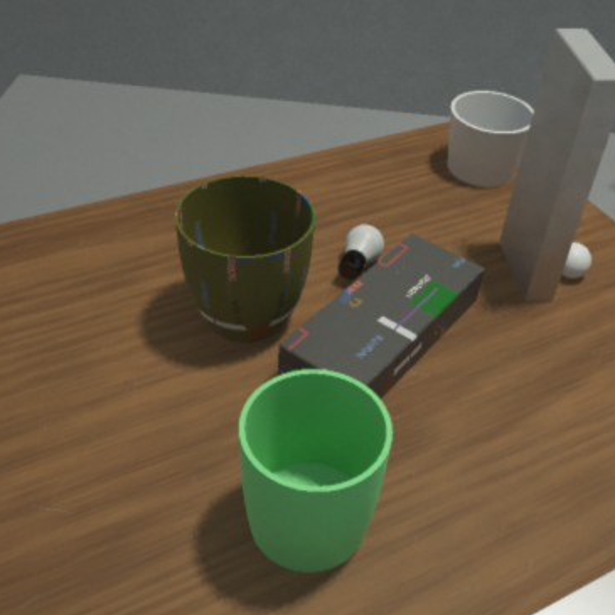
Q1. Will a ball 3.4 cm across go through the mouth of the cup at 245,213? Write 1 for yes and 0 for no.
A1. 1

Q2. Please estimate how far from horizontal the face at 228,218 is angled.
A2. about 85°

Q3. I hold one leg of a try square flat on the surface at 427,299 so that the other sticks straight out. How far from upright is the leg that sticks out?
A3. about 0°

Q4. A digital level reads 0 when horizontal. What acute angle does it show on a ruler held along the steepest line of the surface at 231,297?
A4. about 84°

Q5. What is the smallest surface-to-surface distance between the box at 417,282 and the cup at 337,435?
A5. about 2.8 cm

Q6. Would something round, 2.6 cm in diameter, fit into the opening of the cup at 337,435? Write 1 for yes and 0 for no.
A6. 1

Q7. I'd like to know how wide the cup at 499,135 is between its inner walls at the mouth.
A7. about 5.6 cm

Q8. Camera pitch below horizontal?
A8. about 43°

